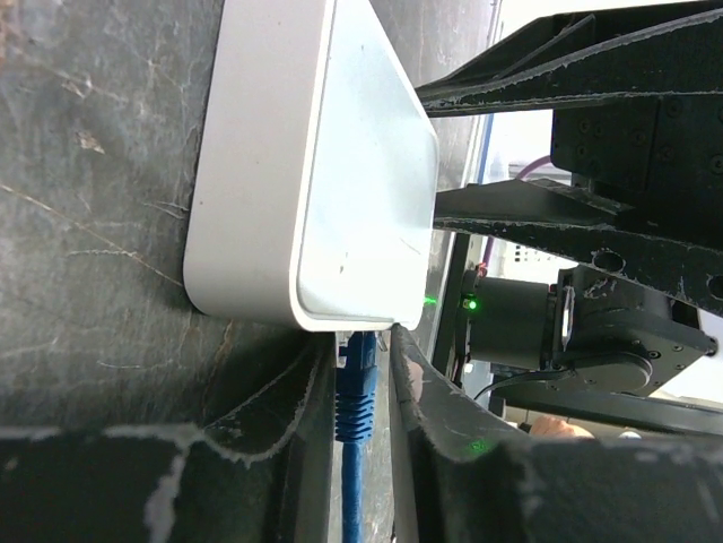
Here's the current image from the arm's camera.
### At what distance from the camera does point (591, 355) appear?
About 0.298 m

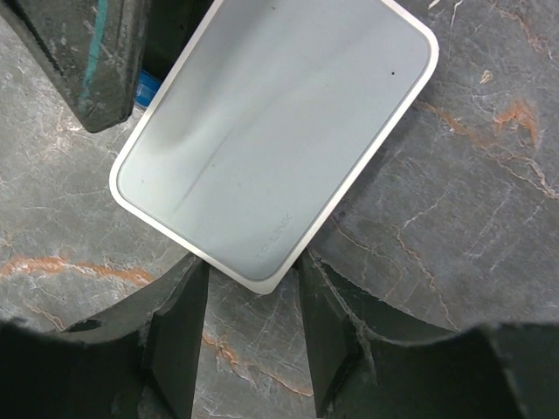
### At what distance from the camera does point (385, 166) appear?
About 0.150 m

